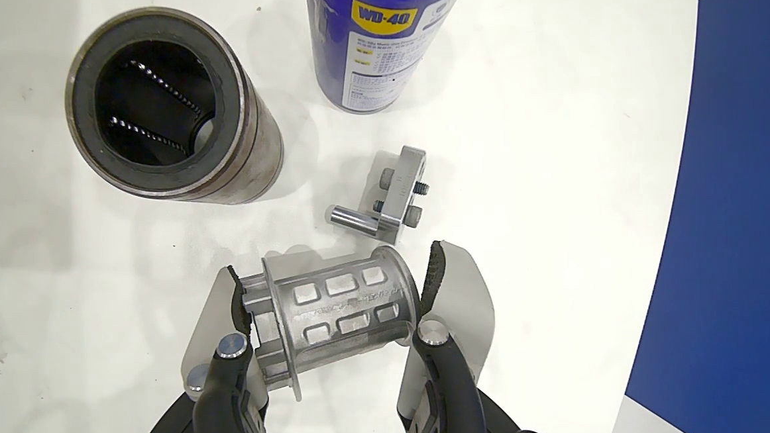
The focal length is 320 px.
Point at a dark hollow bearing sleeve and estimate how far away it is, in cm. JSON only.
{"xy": [171, 111], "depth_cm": 11.5}
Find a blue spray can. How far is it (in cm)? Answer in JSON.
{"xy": [385, 12], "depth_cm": 7.5}
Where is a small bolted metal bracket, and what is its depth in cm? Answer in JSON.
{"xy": [391, 199], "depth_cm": 13.5}
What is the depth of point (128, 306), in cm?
15.9
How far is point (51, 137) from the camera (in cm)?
14.5
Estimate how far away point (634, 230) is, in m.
0.171
